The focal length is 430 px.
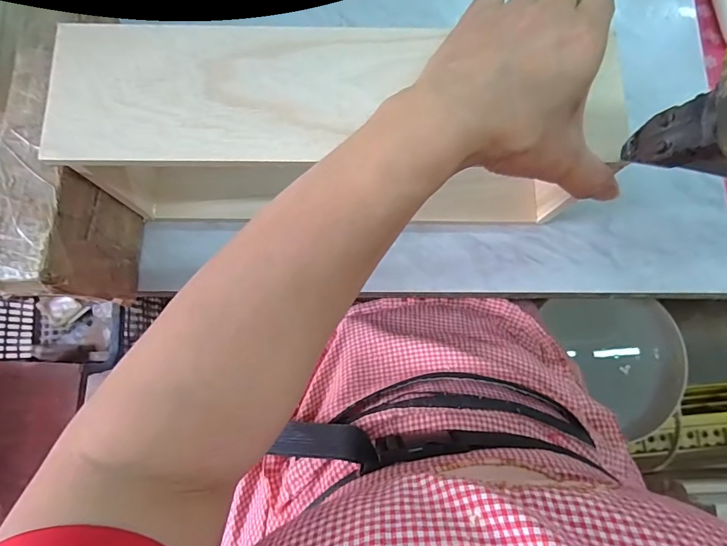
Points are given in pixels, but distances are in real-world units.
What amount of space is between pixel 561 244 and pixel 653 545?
251mm

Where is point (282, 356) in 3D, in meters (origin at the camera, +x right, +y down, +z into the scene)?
(-0.036, 0.037, 0.191)

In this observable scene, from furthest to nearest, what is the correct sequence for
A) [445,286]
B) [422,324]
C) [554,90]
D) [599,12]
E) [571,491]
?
[422,324] > [445,286] > [599,12] > [554,90] > [571,491]

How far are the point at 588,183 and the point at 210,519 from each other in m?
0.252

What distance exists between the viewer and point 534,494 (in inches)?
6.98

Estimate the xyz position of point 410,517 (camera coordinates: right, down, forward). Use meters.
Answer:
(0.019, 0.098, 0.171)

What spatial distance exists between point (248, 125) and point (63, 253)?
5.63 inches

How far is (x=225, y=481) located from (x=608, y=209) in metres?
0.362

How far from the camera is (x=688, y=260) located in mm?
367

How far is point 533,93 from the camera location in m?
0.204

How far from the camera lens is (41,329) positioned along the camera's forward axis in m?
1.012

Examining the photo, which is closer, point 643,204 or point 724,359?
point 643,204

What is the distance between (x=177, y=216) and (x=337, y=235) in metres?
0.242

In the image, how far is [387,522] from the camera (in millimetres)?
169

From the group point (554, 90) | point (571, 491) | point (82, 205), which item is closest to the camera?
point (571, 491)

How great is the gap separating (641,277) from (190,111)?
369 mm

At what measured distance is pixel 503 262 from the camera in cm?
36.5

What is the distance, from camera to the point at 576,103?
0.220m

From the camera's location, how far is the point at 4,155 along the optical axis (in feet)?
0.869

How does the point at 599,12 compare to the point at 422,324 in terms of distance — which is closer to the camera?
the point at 599,12

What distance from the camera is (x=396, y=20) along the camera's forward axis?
0.403m

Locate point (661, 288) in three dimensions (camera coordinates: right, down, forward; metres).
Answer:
(0.252, 0.013, 0.361)

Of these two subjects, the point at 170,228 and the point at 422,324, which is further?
the point at 422,324
